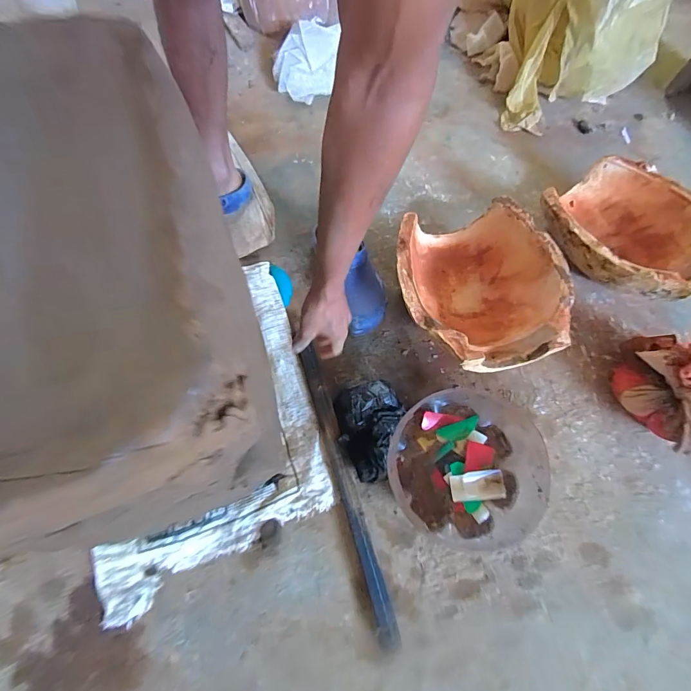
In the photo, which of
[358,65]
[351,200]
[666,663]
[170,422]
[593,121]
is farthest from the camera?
[593,121]

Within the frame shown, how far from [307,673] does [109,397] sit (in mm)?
601

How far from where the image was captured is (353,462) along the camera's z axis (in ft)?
2.133

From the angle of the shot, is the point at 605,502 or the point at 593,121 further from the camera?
the point at 593,121

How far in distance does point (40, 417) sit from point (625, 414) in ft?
2.888

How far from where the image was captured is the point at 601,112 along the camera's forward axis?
3.200ft

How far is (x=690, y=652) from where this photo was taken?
1.923 ft

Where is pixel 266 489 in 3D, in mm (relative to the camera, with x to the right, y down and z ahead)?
(-141, 258, 657)

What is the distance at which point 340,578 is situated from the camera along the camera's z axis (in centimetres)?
61.9

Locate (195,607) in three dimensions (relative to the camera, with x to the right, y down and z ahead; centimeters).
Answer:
(-24.8, 43.3, 60.6)

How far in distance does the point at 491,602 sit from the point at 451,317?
510mm

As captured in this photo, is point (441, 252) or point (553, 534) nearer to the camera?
point (553, 534)

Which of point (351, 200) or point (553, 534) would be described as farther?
point (553, 534)

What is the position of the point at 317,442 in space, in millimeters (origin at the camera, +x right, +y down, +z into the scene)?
(-52, 181, 681)

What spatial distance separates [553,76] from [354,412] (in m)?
0.997

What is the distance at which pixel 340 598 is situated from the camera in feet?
1.998

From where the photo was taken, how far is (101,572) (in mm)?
609

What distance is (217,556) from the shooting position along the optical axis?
2.053 ft

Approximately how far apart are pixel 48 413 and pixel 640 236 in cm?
107.9

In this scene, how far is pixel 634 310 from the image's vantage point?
81.3 centimetres

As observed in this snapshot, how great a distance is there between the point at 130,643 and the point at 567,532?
744 millimetres

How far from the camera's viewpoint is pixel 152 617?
1.964 ft

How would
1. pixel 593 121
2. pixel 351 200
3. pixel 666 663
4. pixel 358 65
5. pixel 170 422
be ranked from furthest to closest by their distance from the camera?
pixel 593 121, pixel 666 663, pixel 351 200, pixel 358 65, pixel 170 422
